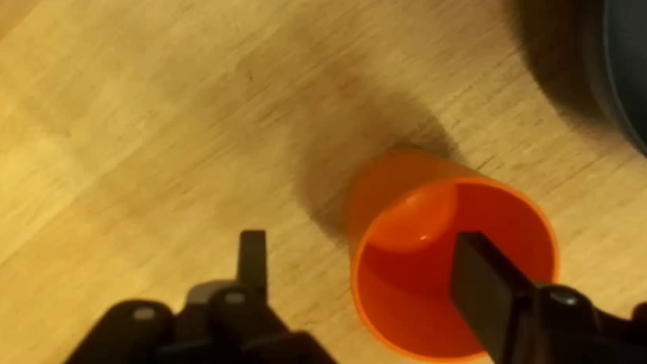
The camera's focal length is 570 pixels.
As for the orange plastic-looking cup at x=422, y=265 and the spot at x=158, y=341, the farther away is the orange plastic-looking cup at x=422, y=265.
With the spot at x=196, y=338 set to zero depth, the spot at x=159, y=169 sits at 16.6 cm.
A string stretched from the spot at x=73, y=20 to the orange plastic-looking cup at x=422, y=265 would measure 20.3 cm.
Seen from the camera, the spot at x=380, y=90 lies at a depth of 27.9 cm.
The range from the camera to the spot at x=284, y=9 is 26.2 cm.
In camera coordinates, the spot at x=46, y=223 has a depth of 28.3 cm.
Between the spot at x=46, y=223 and the spot at x=284, y=9, the distance is 16.1 cm.
